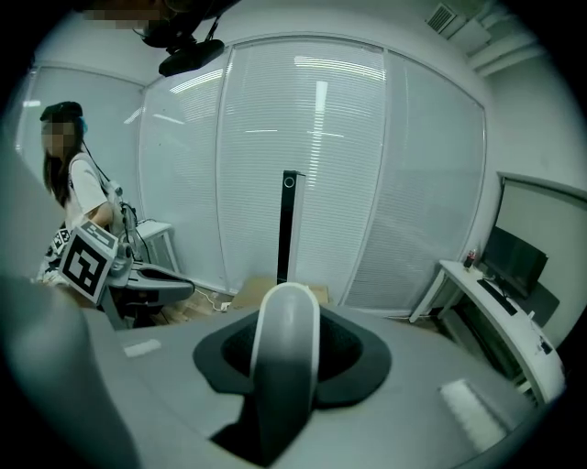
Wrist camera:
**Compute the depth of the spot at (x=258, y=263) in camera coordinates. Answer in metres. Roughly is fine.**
1.14 metres

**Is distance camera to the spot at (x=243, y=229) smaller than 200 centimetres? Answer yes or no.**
yes

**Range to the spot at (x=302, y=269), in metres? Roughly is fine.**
1.11 metres

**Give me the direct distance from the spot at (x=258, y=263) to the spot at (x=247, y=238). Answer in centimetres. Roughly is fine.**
23 centimetres

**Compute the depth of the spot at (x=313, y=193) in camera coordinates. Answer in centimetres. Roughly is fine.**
89 centimetres

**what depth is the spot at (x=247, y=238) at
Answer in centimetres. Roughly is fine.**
107 centimetres

